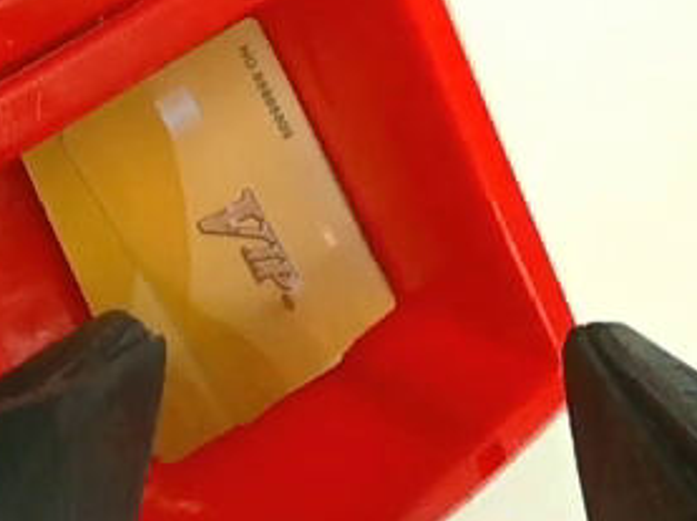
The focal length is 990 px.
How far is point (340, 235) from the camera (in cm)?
25.2
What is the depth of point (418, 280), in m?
0.250
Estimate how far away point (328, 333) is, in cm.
25.4
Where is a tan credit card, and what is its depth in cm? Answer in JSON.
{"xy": [192, 197], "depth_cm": 23.0}
